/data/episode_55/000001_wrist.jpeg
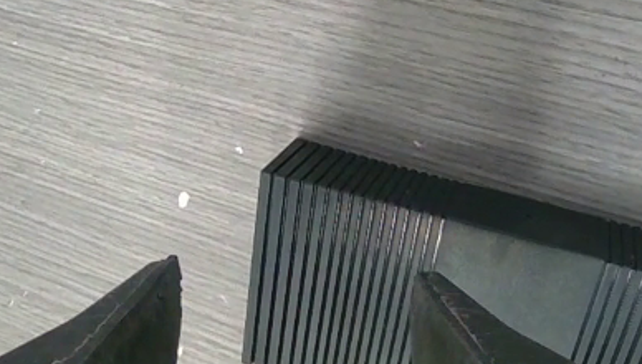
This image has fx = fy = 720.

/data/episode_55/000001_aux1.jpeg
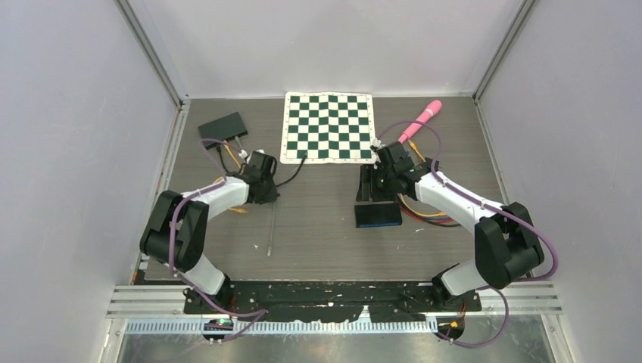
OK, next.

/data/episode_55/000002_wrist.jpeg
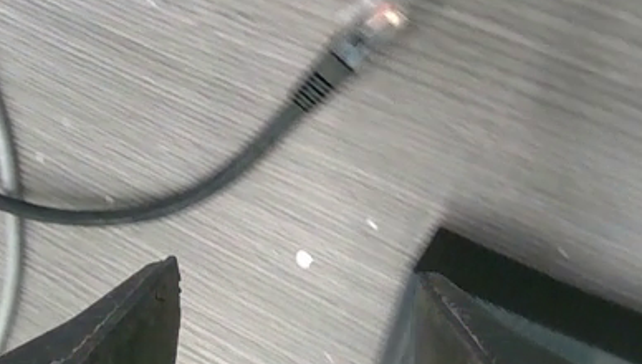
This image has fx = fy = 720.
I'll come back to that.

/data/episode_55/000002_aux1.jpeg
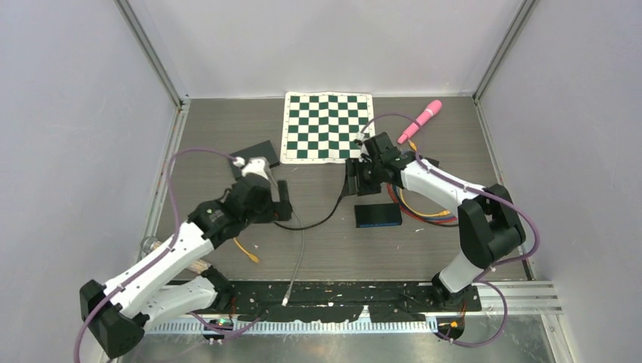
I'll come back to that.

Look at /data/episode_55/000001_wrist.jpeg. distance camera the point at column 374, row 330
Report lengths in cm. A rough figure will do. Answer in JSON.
{"result_cm": 20}
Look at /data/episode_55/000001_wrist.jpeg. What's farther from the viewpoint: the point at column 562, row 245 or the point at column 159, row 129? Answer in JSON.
{"result": "point at column 159, row 129"}
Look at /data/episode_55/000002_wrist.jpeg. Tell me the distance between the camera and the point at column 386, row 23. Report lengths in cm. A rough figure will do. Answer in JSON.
{"result_cm": 20}
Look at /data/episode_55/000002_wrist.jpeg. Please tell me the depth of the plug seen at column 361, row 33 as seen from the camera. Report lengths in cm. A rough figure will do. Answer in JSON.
{"result_cm": 20}
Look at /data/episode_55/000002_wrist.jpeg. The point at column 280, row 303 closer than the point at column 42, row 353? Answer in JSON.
{"result": false}
